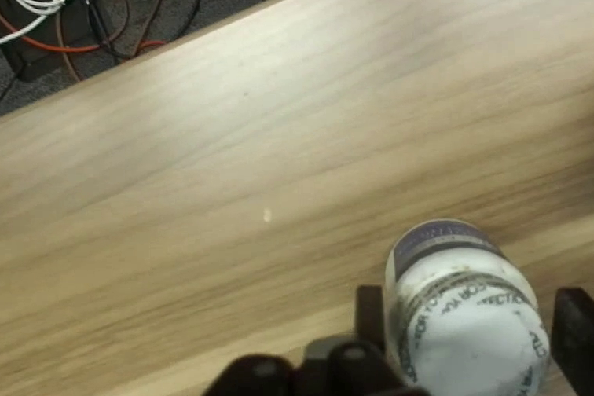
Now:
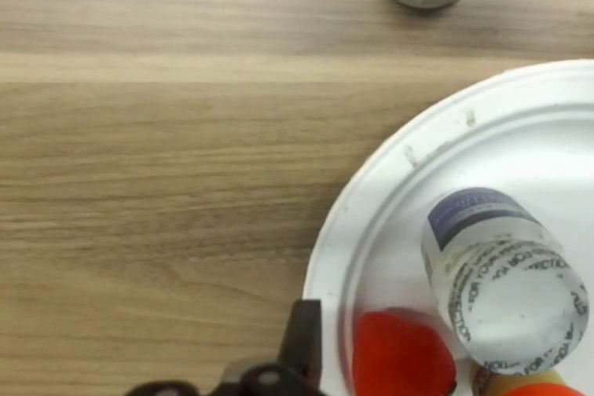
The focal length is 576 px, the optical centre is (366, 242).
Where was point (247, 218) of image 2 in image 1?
hidden
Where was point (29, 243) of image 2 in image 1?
out of view
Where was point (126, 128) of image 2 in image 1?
hidden
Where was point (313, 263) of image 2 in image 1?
out of view
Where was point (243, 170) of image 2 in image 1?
hidden
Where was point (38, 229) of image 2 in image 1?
out of view
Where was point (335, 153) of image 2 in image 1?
out of view
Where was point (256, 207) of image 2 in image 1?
hidden
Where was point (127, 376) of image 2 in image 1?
out of view
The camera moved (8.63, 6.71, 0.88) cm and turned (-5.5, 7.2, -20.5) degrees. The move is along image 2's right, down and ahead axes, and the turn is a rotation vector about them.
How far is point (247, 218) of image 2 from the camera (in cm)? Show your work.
Match in image 1: hidden, so can't triangulate
Estimated depth: about 24.6 cm
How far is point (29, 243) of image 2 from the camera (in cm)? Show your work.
Match in image 1: out of view, so can't triangulate
Estimated depth: about 25.0 cm
